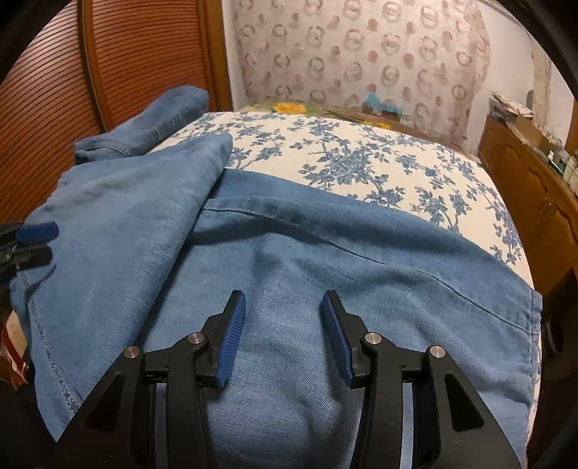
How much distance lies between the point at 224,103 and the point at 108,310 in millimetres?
2432

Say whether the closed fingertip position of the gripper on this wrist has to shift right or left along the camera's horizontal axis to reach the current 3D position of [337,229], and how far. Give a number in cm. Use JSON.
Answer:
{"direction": "right", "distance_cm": 3.5}

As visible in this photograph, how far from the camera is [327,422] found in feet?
0.235

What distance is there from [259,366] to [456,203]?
0.241 m

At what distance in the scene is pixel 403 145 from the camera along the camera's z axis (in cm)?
26.6

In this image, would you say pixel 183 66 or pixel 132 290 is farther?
pixel 183 66

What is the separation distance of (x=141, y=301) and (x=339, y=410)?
0.116 m

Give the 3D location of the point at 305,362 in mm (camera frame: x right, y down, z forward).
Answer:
(10, 56, 90)

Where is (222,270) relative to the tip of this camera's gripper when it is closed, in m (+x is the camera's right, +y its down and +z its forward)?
(-0.041, -0.016, 0.013)

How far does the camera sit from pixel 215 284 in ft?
0.448

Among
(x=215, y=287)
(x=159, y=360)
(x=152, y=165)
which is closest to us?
(x=159, y=360)

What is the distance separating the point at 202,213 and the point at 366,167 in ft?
0.576

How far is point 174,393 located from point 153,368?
0.062 feet

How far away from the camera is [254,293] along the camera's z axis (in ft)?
0.404

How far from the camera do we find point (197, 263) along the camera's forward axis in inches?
5.78

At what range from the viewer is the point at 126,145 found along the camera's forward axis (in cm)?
25.4

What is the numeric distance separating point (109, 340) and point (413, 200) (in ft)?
0.853

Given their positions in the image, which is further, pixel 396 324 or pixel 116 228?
pixel 116 228

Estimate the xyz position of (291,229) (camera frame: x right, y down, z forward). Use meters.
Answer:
(0.006, -0.007, 0.150)

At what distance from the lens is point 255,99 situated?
6.336 ft

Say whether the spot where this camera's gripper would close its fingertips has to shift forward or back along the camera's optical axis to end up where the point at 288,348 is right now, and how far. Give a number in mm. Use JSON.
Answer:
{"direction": "back", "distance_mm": 34}

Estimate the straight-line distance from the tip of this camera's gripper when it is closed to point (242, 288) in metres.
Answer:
0.027

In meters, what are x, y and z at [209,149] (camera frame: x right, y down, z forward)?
(-0.062, -0.076, 0.171)

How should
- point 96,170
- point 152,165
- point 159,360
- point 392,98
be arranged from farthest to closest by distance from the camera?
point 392,98
point 96,170
point 152,165
point 159,360

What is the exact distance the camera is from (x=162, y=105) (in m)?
0.348

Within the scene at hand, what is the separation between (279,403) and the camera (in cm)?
7.9

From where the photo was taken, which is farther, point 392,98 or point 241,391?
point 392,98
